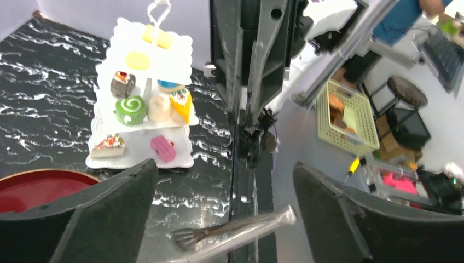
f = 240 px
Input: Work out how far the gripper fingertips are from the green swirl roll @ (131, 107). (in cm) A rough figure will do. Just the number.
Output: 38
